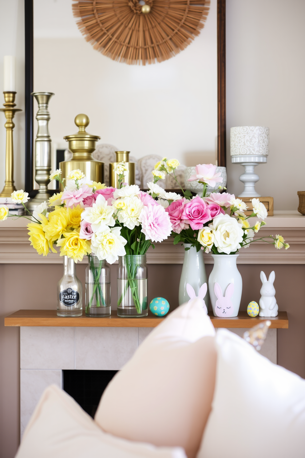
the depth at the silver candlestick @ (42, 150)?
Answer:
7 ft.
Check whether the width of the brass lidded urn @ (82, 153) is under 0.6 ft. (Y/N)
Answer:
Y.
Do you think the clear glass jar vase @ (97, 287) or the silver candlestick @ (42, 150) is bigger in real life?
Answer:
The silver candlestick.
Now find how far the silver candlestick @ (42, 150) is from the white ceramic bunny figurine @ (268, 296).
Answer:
3 ft.
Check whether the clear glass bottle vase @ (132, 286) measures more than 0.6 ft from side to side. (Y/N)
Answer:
N.
